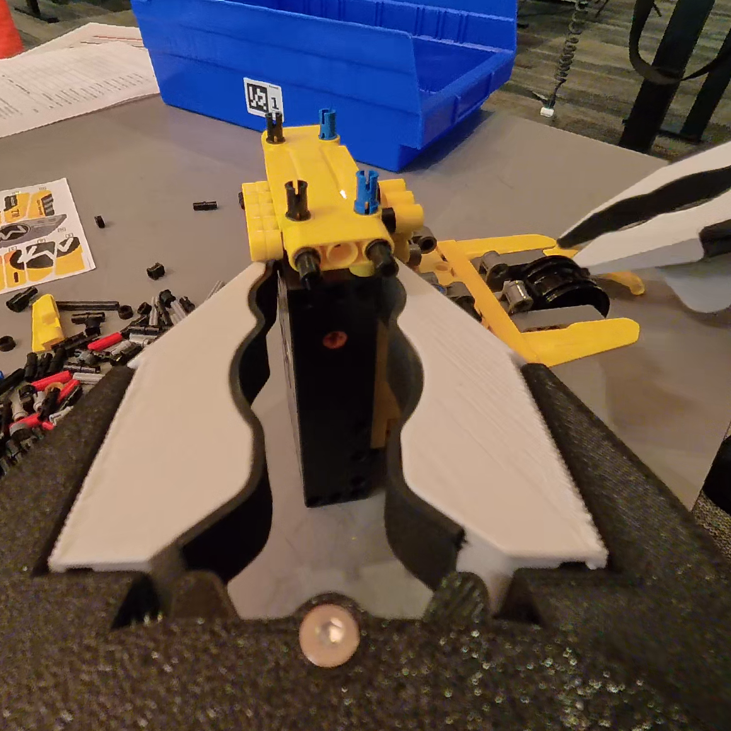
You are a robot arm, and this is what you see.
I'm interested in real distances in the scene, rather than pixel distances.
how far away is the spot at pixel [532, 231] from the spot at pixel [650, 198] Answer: 8.3 cm
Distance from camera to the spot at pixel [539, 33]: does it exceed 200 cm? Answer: yes
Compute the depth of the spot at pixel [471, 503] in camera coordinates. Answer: 7.3 cm
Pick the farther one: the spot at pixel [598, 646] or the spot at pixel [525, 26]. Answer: the spot at pixel [525, 26]
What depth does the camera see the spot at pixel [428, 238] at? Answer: 16.4 cm
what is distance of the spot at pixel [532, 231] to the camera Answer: 34.3 cm
